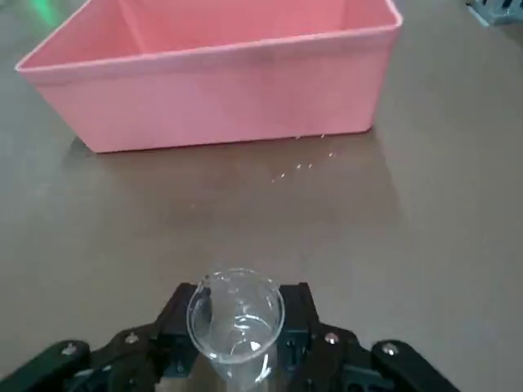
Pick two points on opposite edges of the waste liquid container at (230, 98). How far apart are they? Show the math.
Actual span ~ 30.3 cm
Edges: (23, 76), (383, 76)
Apparent span = 383 - 23 = 360 px
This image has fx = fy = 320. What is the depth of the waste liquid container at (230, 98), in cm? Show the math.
Depth = focal length * actual span / apparent span = 320 * 30.3 / 360 = 26.9 cm
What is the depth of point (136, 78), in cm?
26.5
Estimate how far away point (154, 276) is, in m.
0.238
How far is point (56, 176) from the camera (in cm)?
32.9
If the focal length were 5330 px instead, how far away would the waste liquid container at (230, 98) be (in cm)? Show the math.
Depth = focal length * actual span / apparent span = 5330 * 30.3 / 360 = 448.6 cm
